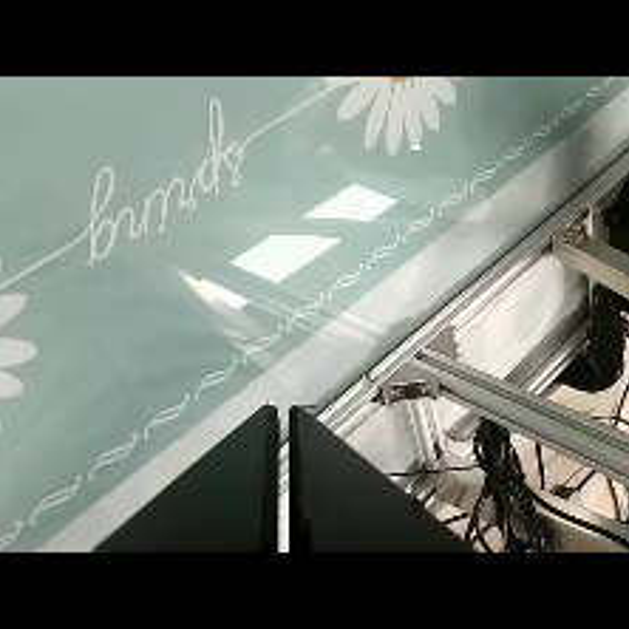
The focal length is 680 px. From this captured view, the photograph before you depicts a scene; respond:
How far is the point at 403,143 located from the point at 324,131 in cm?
6.7

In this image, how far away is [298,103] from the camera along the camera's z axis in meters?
0.366

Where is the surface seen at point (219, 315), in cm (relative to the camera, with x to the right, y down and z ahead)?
(-5.2, 0.1, 37.4)

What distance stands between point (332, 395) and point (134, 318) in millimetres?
165

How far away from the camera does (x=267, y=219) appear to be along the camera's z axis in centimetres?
37.6

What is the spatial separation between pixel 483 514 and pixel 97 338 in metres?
0.312

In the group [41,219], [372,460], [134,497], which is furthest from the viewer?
[372,460]

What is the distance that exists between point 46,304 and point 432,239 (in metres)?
0.267

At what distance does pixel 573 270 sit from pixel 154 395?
0.415 meters

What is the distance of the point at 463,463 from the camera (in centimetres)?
55.5

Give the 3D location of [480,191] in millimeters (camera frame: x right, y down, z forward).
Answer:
(119, -88, 493)

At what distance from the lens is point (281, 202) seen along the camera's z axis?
379mm

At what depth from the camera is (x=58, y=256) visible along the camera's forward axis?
11.97 inches

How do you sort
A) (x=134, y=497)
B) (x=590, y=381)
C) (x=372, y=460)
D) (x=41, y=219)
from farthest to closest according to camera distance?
(x=590, y=381), (x=372, y=460), (x=134, y=497), (x=41, y=219)

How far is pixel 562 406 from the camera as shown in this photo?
41.0 centimetres

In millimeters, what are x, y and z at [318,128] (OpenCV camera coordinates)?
(2, -103, 380)

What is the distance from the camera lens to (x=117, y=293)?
12.96 inches

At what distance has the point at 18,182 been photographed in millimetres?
283

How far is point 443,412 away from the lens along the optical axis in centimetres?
54.3

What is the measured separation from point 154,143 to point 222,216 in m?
0.055

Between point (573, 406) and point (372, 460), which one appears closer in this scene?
point (372, 460)

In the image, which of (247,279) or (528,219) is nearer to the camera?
(247,279)

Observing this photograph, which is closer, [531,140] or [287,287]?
[287,287]
